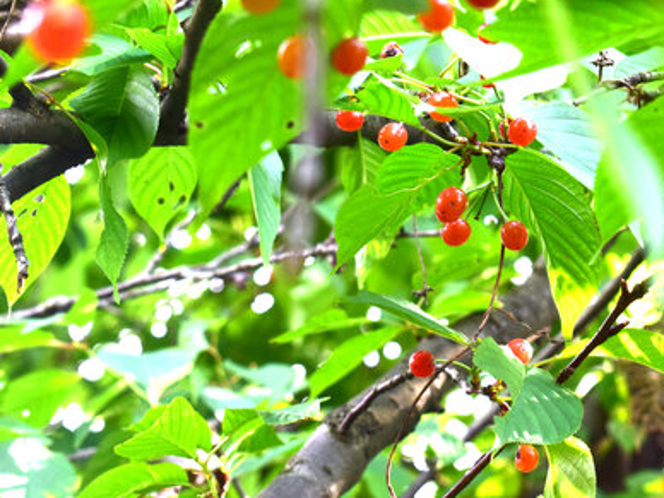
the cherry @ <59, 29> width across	0.5 inches
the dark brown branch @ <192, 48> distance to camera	16.6 inches
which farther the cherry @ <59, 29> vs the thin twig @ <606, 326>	The thin twig
